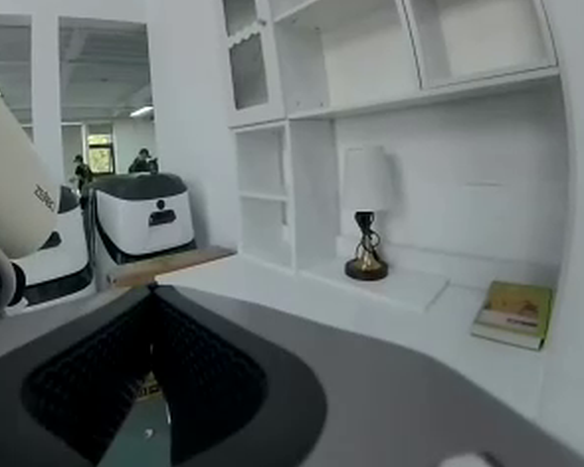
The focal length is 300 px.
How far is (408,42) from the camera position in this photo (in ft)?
2.054

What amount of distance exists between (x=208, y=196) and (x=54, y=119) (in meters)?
1.252

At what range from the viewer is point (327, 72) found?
1029mm

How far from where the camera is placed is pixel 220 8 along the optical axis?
0.930 m

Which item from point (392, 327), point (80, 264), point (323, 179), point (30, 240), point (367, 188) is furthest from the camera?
point (80, 264)

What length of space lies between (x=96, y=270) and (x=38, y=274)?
43.3 cm

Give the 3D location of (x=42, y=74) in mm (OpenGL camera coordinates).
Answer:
(-1655, 1044, -1357)

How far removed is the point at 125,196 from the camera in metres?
1.386

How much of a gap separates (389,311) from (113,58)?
3663 millimetres

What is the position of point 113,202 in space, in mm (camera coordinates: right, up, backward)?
(-898, 122, -1369)

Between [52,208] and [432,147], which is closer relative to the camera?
[52,208]

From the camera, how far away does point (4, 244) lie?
3.70 inches

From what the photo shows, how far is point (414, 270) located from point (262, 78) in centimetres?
77.7

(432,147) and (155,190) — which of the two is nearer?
(432,147)

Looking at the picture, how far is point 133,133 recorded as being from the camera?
138.43 inches

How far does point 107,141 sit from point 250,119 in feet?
10.661

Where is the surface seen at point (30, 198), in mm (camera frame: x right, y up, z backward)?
(-110, 8, -97)

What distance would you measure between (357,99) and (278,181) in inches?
18.45

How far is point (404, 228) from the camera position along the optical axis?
1037mm

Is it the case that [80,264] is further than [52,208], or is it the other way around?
[80,264]

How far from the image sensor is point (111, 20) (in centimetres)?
164.3

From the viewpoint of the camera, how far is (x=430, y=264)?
0.986 m

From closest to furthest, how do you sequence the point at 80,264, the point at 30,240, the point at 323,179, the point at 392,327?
the point at 30,240 → the point at 392,327 → the point at 323,179 → the point at 80,264
